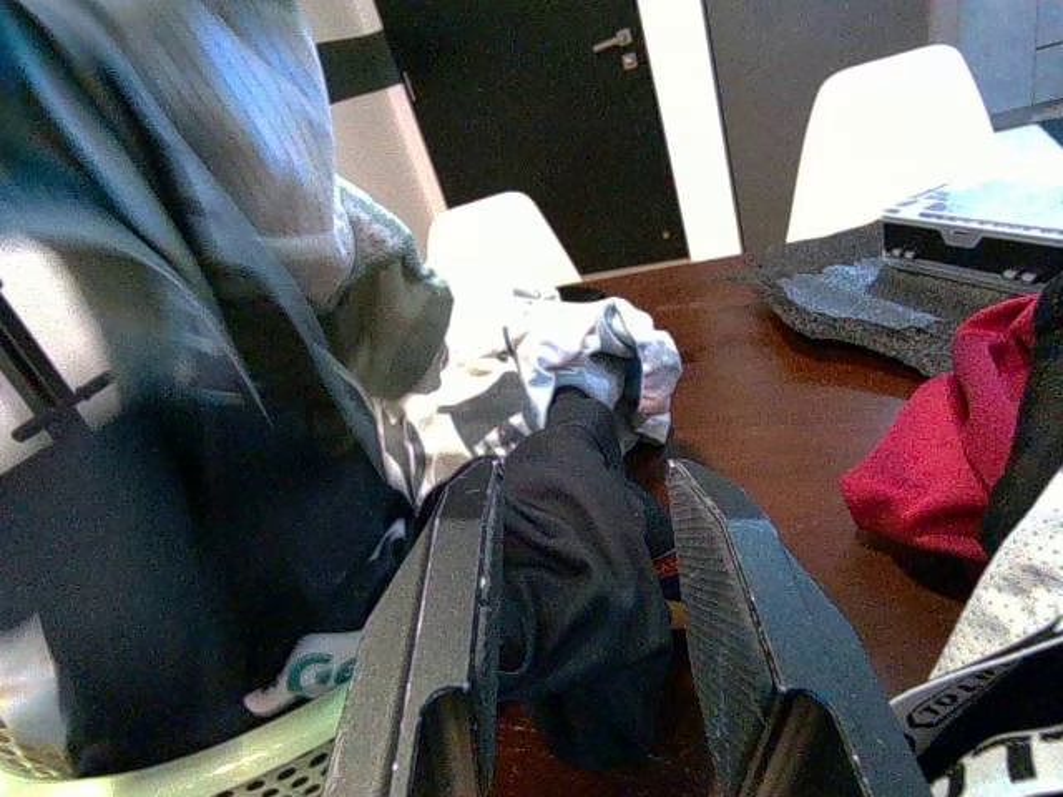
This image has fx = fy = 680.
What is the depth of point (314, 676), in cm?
18.6
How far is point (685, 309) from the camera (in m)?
0.565
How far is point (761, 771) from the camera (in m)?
0.070
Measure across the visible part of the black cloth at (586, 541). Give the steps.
Physical span ≈ 14.4 cm
Edge pixels: (585, 766), (588, 399)
Span in the image = √((588 - 585)² + (766 - 399)²) = 367 px
